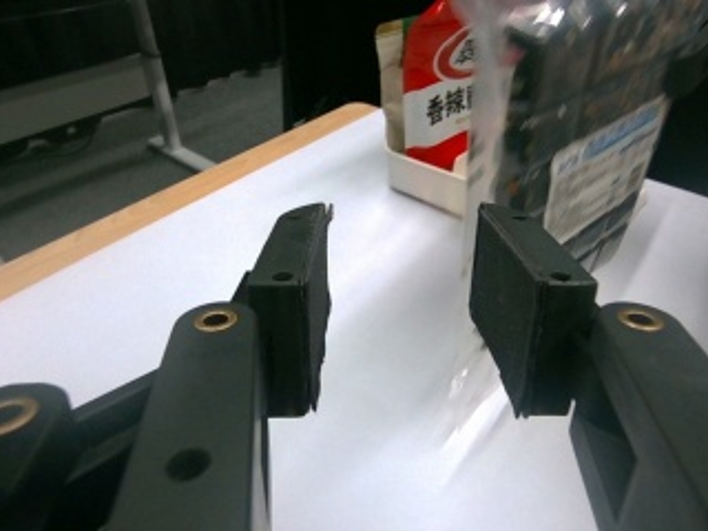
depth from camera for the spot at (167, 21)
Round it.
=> 2.22 m.
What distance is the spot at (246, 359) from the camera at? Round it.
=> 0.07 m.
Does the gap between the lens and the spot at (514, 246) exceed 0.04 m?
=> Yep.
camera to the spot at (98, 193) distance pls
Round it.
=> 1.74 m.
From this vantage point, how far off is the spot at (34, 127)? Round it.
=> 1.58 m.
